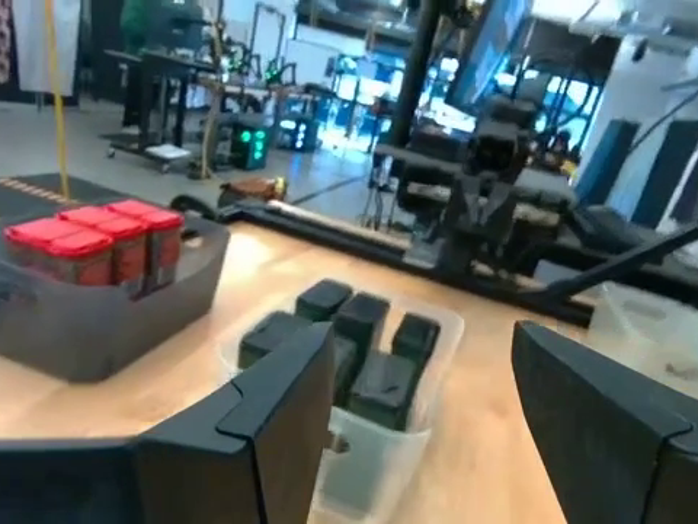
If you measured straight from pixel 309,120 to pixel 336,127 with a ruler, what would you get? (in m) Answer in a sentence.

I'd say 0.29 metres.

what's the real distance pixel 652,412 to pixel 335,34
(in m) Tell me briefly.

Around 5.18 metres.

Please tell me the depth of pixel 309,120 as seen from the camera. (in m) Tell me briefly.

4.92 metres, roughly.

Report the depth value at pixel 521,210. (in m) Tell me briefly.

Roughly 0.52 metres.

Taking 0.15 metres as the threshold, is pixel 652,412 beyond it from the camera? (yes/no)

No.

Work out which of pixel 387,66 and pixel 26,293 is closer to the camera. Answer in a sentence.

I'd say pixel 26,293.

